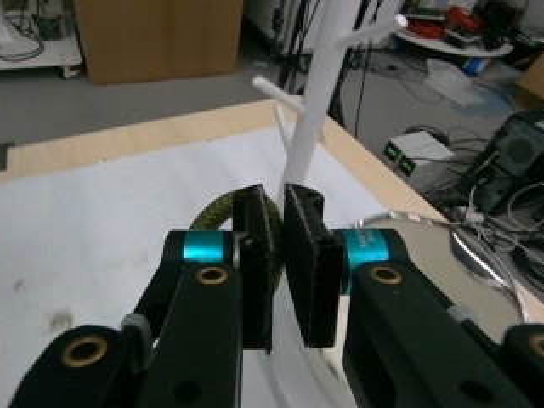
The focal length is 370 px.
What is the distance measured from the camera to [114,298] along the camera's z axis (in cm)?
28.8

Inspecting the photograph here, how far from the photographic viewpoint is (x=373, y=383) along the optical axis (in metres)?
0.069

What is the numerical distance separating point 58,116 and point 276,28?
1.222 metres

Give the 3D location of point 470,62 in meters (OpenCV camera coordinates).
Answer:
(1.254, -0.907, 2.478)

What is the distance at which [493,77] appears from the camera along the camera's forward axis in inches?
98.33

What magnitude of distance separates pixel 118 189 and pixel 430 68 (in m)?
2.482

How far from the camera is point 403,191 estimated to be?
0.470 meters

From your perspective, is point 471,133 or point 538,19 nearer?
point 471,133

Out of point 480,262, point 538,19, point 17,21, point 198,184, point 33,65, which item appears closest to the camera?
point 480,262

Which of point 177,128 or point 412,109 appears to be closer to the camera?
point 177,128

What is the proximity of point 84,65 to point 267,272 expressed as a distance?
2.028 meters

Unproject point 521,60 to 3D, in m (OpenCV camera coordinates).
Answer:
(1.635, -0.951, 2.600)

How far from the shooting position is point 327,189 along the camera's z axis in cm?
43.0

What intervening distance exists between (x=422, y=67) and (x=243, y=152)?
240.0 centimetres

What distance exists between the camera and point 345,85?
2123 mm

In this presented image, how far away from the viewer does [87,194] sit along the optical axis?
36.0 cm

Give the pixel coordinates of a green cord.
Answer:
(211, 218)

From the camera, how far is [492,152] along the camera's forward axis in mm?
1428
